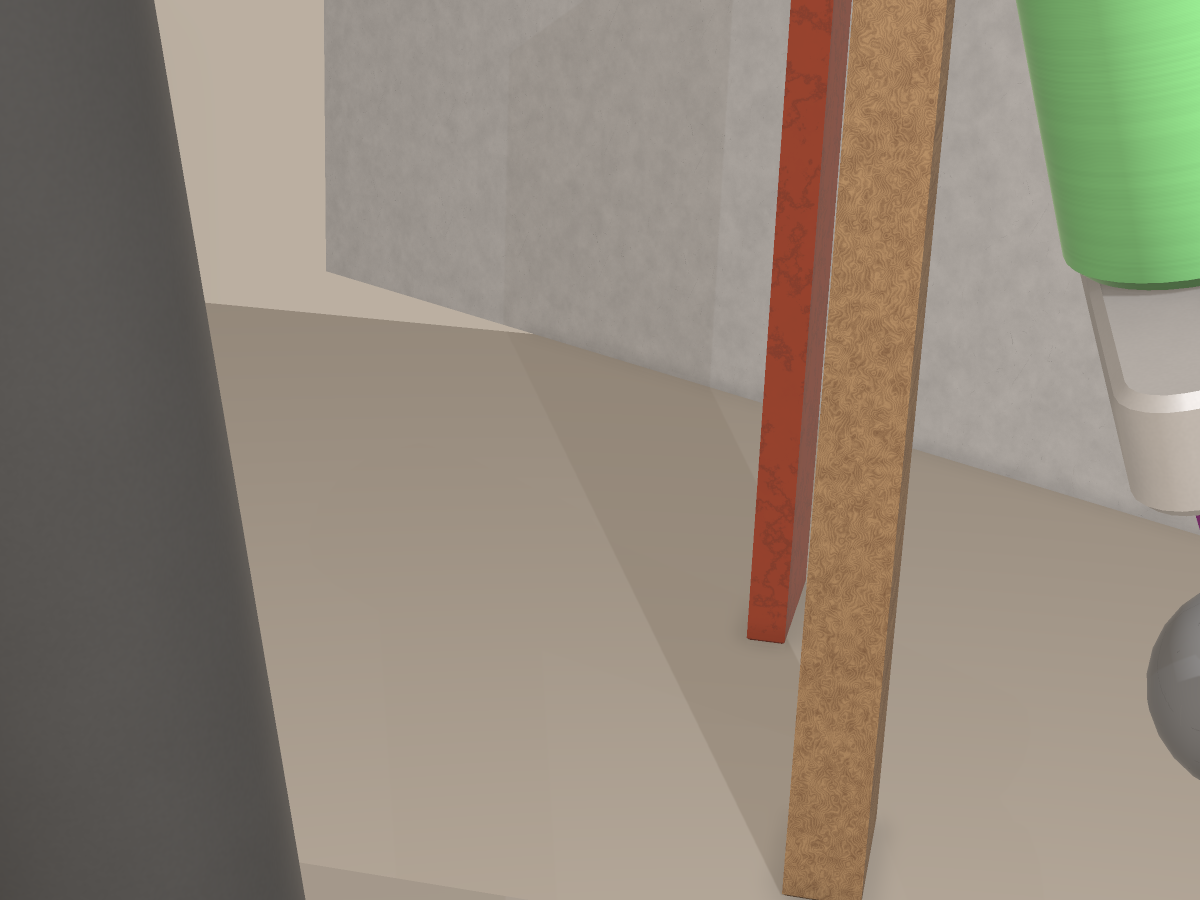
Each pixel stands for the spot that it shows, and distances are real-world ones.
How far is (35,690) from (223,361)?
442.0cm

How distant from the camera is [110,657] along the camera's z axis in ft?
0.686

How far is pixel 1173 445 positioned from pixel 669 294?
4193 mm

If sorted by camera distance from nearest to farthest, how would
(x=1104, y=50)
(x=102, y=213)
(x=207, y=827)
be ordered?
(x=102, y=213), (x=207, y=827), (x=1104, y=50)

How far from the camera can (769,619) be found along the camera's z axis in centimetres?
296.6

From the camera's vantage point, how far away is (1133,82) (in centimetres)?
36.4

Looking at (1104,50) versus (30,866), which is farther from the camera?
(1104,50)

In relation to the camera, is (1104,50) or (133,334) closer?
(133,334)

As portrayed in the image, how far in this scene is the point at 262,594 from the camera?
121.75 inches

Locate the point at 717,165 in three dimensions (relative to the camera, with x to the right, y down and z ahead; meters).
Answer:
(0.284, -0.688, 4.319)

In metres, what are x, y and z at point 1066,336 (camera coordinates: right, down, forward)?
(0.968, -0.236, 3.706)

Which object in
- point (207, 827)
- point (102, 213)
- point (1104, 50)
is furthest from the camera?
point (1104, 50)

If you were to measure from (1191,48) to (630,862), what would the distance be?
6.674 ft

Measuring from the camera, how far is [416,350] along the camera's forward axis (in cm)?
470.6

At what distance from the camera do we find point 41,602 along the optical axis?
20.2 cm

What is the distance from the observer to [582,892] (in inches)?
87.56

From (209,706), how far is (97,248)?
61 mm

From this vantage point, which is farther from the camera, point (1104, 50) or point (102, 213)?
point (1104, 50)

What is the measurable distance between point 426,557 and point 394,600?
212 millimetres

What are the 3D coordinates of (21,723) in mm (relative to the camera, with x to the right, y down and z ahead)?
(-67, 32, 207)

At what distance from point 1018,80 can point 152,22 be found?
366.0 cm

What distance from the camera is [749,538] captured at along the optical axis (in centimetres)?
345.1

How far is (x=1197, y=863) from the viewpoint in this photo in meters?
2.349
